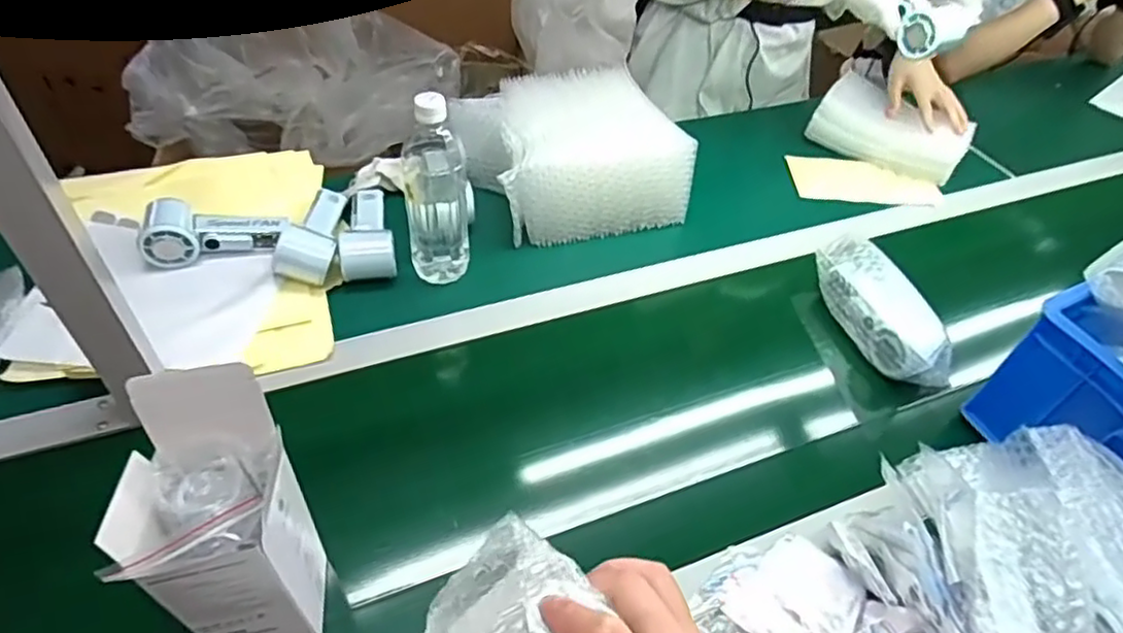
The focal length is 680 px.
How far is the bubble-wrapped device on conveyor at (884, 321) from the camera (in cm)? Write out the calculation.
Edges: (829, 242), (944, 388)
True size: about 21.2 cm
Apparent size = sqrt((944 - 829)^2 + (388 - 242)^2) = 186 px
Depth = focal length * true size / apparent size = 680 * 21.2 / 186 = 77.5 cm
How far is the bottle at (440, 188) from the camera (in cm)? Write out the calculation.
Edges: (433, 91), (439, 285)
True size: about 21.3 cm
Apparent size = sqrt((439 - 433)^2 + (285 - 91)^2) = 194 px
Depth = focal length * true size / apparent size = 680 * 21.3 / 194 = 74.7 cm
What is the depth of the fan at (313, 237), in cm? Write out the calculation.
Edges: (325, 188), (295, 280)
True size: about 11.3 cm
Apparent size = sqrt((325 - 295)^2 + (280 - 188)^2) = 97 px
Depth = focal length * true size / apparent size = 680 * 11.3 / 97 = 79.2 cm
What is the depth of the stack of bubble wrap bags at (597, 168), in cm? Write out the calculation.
Edges: (505, 143), (698, 143)
True size: about 25.3 cm
Apparent size = 698 - 505 = 193 px
Depth = focal length * true size / apparent size = 680 * 25.3 / 193 = 89.1 cm
